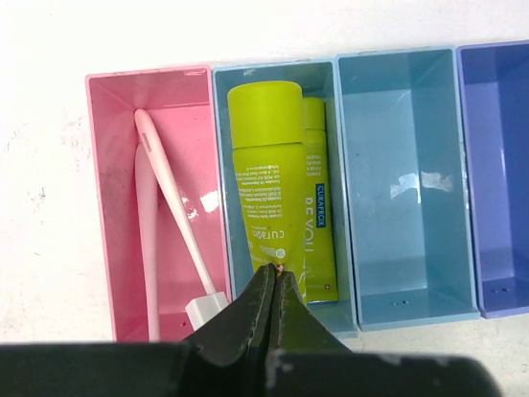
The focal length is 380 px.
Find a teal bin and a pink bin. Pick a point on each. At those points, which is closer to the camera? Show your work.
Teal bin: pixel (409, 215), depth ≈ 29.4 cm
Pink bin: pixel (174, 95), depth ≈ 25.4 cm
Comparison: 25.4 < 29.4
Closer: pink bin
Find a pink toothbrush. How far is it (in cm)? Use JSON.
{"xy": [207, 306], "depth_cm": 21.4}
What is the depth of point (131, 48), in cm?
28.7
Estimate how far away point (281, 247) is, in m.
0.139
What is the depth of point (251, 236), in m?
0.144
